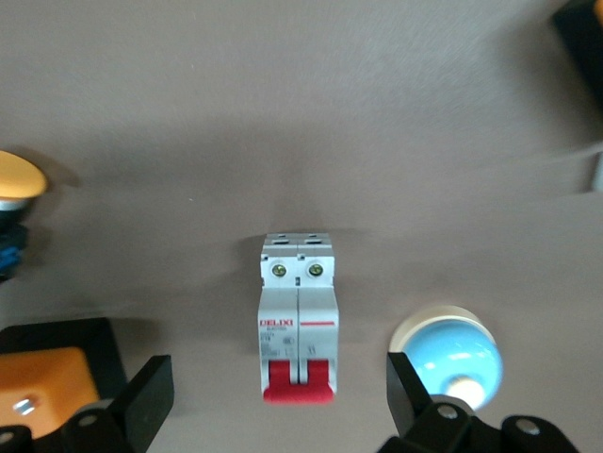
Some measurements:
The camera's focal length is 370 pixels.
1. Does the camera see the breaker at x=299, y=320 from a shorter distance than the surface at x=568, y=317? Write 1 for yes and 0 for no.
1
2. Camera distance of the surface at x=588, y=149? Round it. Don't use digits.
twenty centimetres
3. camera distance: the surface at x=357, y=288 less than the surface at x=399, y=51? Write 1 for yes and 0 for no.
0
4. How much distance lies between the surface at x=568, y=317 and the breaker at x=299, y=320, point to point? Round it. Don't use digits.
nineteen centimetres
5. What distance is the surface at x=187, y=170 from the camera at? Round it. Don't use digits.
twenty-one centimetres
